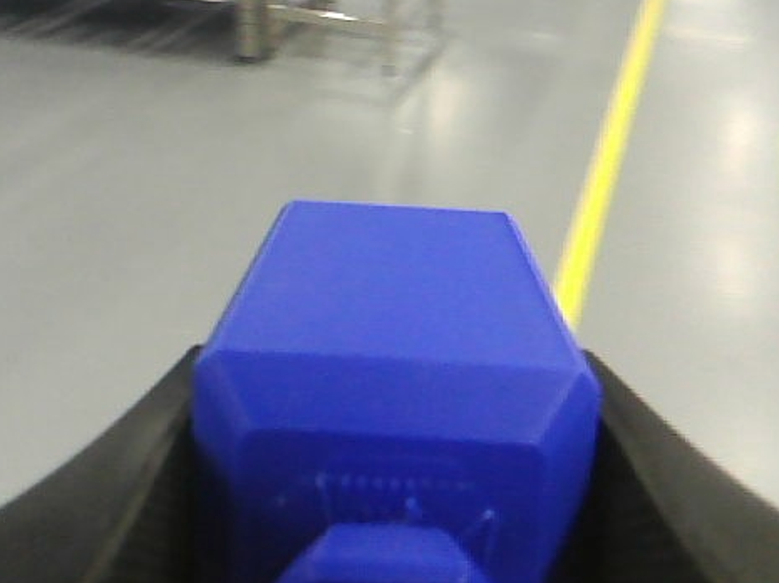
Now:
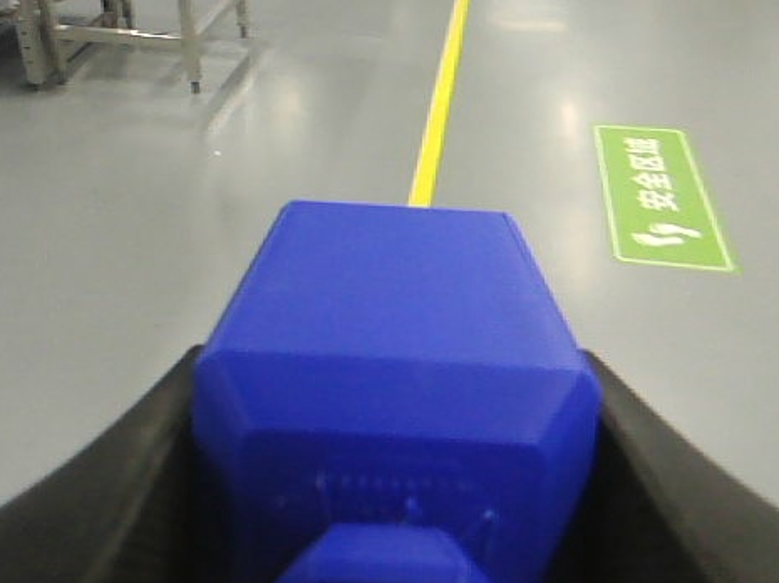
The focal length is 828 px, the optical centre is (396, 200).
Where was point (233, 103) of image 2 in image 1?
[421, 88]
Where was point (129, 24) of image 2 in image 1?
[334, 8]
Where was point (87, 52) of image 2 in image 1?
[296, 32]
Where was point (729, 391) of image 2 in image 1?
out of view
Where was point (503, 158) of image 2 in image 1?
[683, 160]
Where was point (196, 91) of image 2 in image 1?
[388, 74]
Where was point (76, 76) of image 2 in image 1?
[282, 52]
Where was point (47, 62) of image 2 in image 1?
[261, 38]
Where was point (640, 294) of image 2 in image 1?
out of view
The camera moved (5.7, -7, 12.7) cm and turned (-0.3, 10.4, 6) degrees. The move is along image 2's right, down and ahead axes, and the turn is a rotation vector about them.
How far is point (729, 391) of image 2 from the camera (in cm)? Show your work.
In image 1: out of view, so can't triangulate
Depth ≈ 156.8 cm
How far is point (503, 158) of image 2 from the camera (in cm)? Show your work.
In image 1: (683, 160)
Lens distortion: small
Without the rotation = (683, 160) rotated by (0.3, -10.4, -6) degrees = (518, 137)
Parallax in y = 137 - 158 = -21 px
Pixels from centre = 137 - 200 = -63 px
Depth = (focal length × move down - pixels from centre × move ahead) / parallax = (828 × (-7) - (-63) × 12.7) / (-21) = (-5796 - (-800.1)) / (-21) = -4995.9 / (-21) = 237.9 cm
